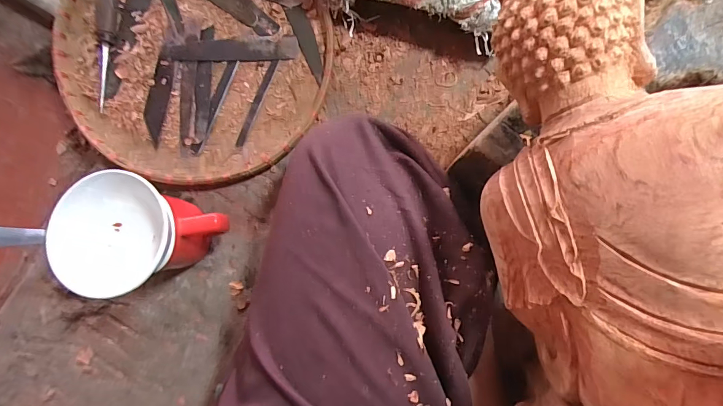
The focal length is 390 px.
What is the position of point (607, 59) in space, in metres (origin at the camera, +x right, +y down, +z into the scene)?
(0.109, -0.064, 0.172)

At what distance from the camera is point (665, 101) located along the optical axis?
159 millimetres

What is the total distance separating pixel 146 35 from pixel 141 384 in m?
0.378

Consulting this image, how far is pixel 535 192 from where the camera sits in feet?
0.623

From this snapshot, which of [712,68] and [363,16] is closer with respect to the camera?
[712,68]

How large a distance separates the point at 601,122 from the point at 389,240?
15.1 cm

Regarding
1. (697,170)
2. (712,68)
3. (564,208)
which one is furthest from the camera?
(712,68)

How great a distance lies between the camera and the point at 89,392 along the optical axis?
0.422 metres

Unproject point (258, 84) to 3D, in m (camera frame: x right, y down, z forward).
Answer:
(-0.112, -0.129, 0.423)

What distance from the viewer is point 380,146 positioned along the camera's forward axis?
0.985 feet

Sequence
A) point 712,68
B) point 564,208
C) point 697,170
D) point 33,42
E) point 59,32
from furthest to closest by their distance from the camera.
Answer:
point 33,42
point 59,32
point 712,68
point 564,208
point 697,170

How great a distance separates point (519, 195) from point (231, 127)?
323 mm

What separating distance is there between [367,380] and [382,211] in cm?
11.9

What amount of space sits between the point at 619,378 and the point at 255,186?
35.1 centimetres

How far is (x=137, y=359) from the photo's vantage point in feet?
1.374

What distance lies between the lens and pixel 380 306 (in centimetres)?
27.2

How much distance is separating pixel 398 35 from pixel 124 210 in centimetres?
31.7

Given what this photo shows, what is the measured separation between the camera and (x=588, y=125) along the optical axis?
0.566 ft

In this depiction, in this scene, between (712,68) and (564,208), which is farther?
(712,68)

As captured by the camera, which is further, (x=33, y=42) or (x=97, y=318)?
(x=33, y=42)

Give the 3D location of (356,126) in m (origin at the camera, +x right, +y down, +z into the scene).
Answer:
(-0.004, -0.060, 0.304)

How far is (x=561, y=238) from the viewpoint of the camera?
0.613 feet

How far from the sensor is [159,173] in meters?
0.405
